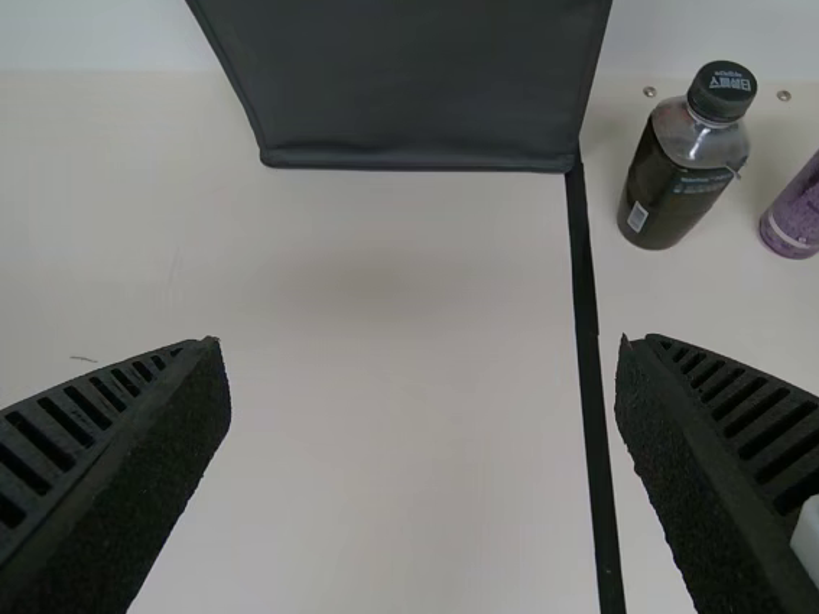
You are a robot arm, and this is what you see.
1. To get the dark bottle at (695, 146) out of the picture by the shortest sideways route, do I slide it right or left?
Right.
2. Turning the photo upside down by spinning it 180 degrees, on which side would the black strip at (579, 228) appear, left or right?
Left.
